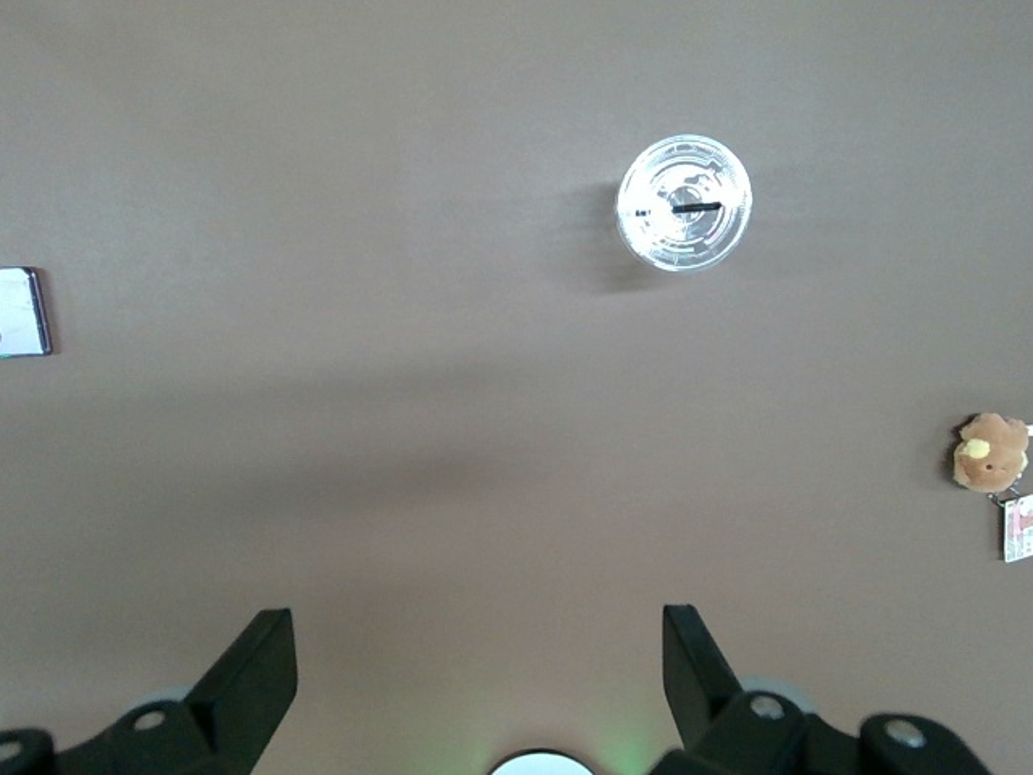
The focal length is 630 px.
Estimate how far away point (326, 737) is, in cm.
70.9
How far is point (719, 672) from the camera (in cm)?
11.7
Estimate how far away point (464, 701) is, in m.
0.693
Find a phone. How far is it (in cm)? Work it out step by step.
Position in the image: (23, 315)
Edges: (25, 268), (25, 356)
Size in pixels = 356 − 268 = 88 px
True size ≈ 8.6 cm
Distance = focal length × true size ÷ size in pixels = 630 × 8.6 ÷ 88 = 61.6 cm
